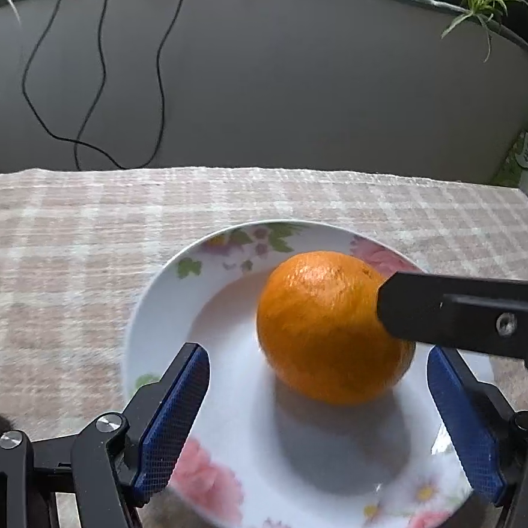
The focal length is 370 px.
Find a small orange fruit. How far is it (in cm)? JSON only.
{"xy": [324, 340], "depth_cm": 12.6}
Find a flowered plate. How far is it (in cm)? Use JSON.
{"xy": [290, 473], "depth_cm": 13.7}
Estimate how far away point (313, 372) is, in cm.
12.8
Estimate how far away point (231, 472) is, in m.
0.122
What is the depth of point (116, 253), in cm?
20.9
